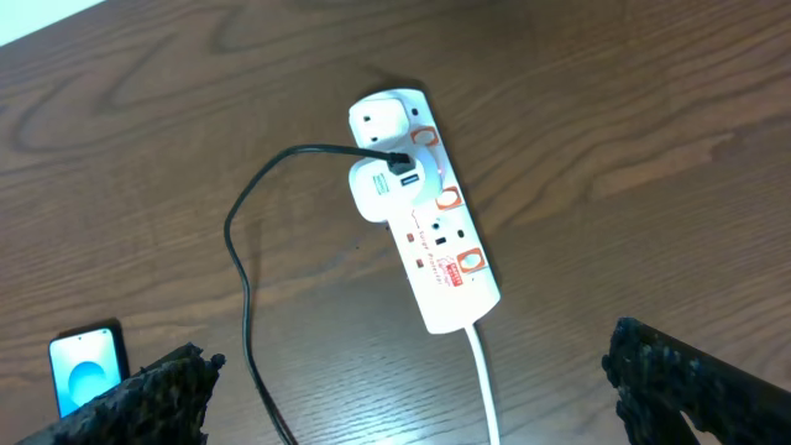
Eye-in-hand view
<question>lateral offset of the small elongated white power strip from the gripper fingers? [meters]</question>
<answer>0.013 m right</answer>
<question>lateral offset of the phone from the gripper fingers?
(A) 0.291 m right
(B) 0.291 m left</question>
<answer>B</answer>
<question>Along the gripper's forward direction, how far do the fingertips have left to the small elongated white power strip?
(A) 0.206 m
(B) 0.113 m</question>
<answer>A</answer>
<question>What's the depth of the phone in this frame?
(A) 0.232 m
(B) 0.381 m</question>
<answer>B</answer>
